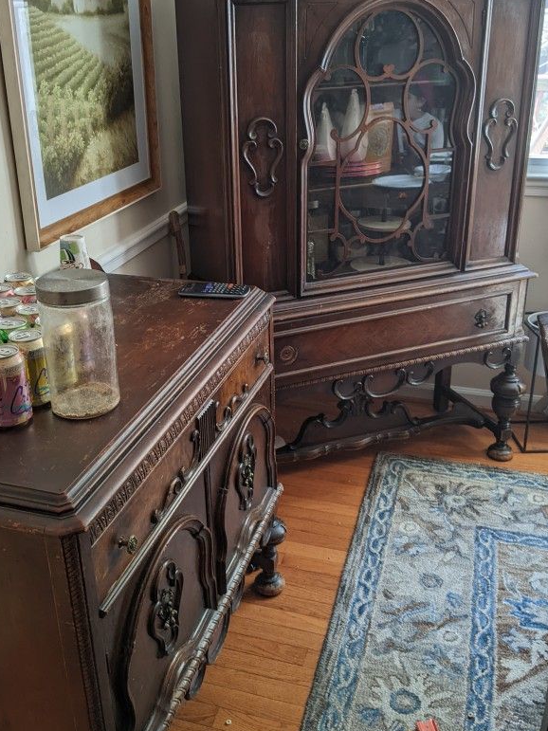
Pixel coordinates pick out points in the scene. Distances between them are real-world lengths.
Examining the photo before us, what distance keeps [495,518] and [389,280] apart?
2.55 ft

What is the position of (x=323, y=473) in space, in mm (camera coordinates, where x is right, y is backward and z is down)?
(165, -2535, 357)

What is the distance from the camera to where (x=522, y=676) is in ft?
5.77

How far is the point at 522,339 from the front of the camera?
2.47 meters

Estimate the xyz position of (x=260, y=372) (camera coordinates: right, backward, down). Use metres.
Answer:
(-0.03, -1.58, 0.01)

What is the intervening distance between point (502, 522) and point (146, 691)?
1404 mm

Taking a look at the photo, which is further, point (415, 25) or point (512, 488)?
point (512, 488)

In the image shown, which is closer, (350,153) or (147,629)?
(147,629)

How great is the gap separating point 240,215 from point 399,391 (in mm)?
1346

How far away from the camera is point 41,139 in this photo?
1496 mm

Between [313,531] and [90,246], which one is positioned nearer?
[90,246]

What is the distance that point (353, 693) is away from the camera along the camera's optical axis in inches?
67.6

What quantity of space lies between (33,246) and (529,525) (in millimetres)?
1616

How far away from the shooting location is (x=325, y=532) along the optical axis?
7.38 ft

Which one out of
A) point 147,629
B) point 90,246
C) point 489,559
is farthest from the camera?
point 489,559

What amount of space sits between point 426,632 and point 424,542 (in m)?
0.35

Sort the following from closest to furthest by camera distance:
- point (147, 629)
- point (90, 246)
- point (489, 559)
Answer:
point (147, 629) < point (90, 246) < point (489, 559)

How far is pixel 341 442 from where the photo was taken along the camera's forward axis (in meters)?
2.50

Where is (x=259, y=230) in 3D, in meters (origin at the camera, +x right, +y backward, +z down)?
(-0.04, -2.01, -0.36)

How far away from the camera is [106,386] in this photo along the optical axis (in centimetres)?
111

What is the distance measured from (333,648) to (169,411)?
98 cm

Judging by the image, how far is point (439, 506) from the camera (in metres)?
2.35

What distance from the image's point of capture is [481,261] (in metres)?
2.34
